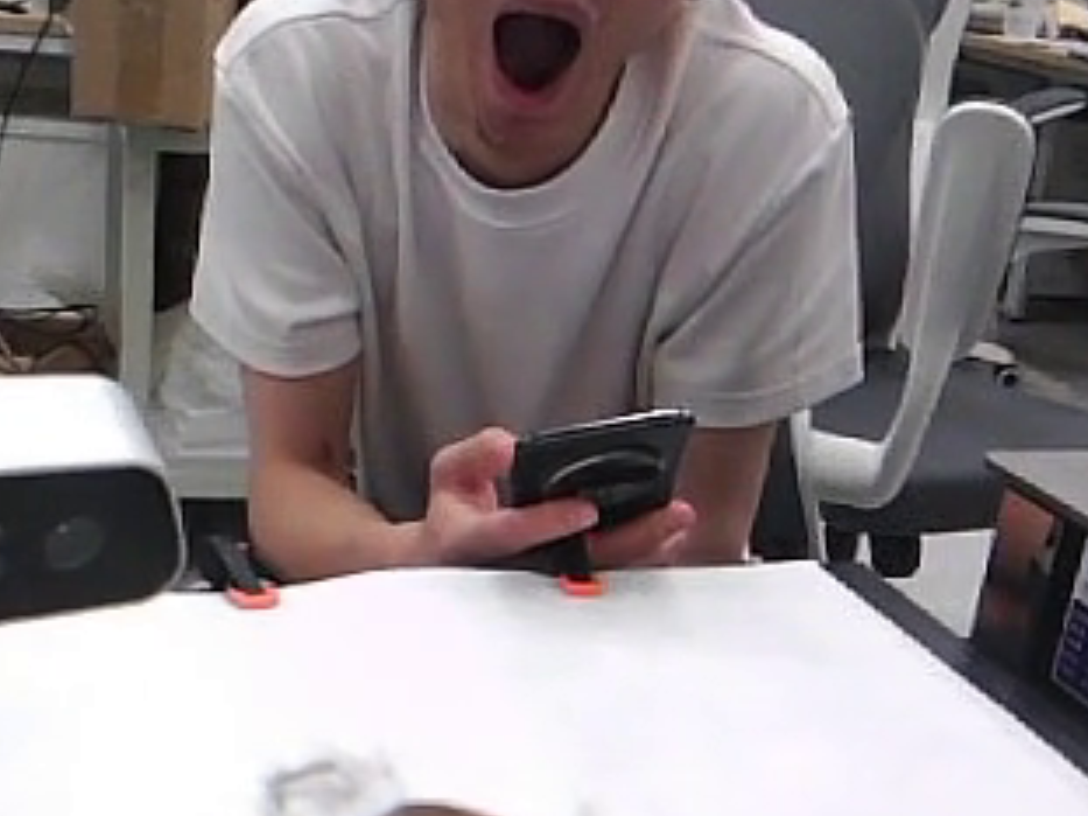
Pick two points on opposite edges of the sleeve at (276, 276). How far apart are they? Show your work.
Real span ≈ 14.4 cm
Endpoints: (276, 120), (276, 372)
Span in the image = 372 − 120 = 252 px
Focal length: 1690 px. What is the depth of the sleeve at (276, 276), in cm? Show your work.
Distance = focal length × real span / span in the image = 1690 × 14.4 / 252 = 96.6 cm
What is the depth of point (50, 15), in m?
2.269
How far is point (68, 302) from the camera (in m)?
2.354
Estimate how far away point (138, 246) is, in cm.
194.4
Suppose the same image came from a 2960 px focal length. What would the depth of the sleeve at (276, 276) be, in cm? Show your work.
Distance = focal length × real span / span in the image = 2960 × 14.4 / 252 = 169.1 cm
